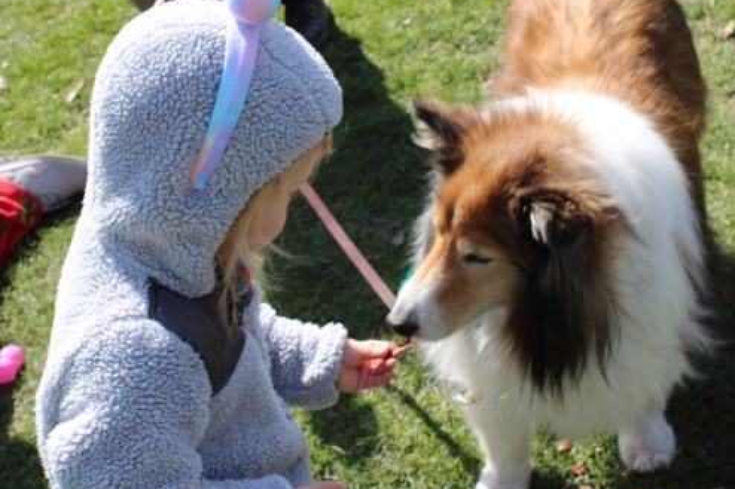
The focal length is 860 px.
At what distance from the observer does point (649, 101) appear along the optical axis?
116 inches

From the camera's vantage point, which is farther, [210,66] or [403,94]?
[403,94]

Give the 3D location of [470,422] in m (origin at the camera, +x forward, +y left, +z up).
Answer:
(2.91, -0.35, -0.61)

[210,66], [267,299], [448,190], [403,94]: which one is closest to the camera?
[210,66]

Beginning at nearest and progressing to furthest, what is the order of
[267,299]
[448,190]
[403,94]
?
[448,190] < [267,299] < [403,94]

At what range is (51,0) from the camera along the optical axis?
6664 millimetres

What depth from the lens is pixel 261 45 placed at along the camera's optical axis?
1.54m

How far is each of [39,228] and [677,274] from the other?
3.38m

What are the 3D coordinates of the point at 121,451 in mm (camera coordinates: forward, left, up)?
(1504, 433, -364)

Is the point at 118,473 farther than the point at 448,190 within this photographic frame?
No

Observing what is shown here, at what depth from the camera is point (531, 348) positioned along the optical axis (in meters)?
2.49

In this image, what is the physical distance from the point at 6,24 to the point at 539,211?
5658mm

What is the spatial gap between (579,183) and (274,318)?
2.87 feet

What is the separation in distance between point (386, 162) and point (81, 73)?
2527 mm

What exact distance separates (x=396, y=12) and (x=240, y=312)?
3.98 metres

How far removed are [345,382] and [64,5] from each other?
5.32 meters

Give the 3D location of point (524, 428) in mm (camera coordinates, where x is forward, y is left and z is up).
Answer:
(2790, -511, -601)

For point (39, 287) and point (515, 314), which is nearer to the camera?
point (515, 314)

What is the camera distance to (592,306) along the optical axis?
236 centimetres

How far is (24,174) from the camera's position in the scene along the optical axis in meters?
4.57

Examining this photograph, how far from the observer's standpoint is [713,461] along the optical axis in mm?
2957

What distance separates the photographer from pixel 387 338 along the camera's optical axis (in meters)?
3.64

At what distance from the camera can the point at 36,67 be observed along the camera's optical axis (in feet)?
19.5
